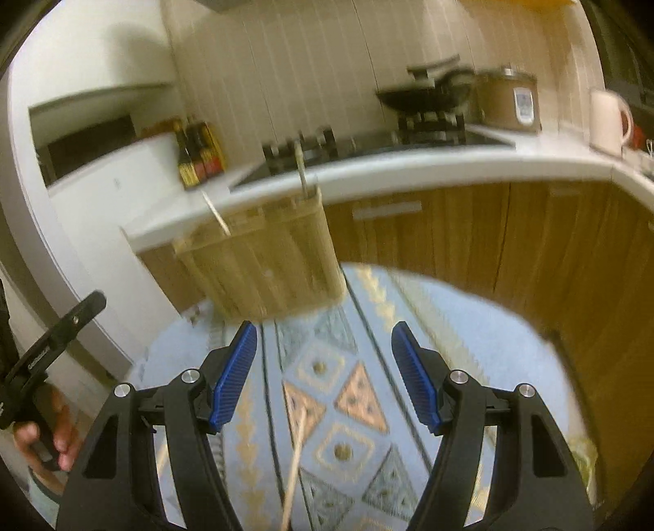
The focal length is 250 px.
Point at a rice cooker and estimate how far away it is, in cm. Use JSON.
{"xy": [510, 102], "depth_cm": 54.8}
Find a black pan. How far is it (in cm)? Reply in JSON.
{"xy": [425, 97], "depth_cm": 52.1}
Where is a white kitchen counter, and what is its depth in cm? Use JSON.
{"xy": [408, 172], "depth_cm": 43.6}
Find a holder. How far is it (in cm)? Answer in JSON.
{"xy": [266, 261], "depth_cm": 28.4}
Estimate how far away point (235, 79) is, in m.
0.79
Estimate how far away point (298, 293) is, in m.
0.32
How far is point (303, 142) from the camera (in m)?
0.70
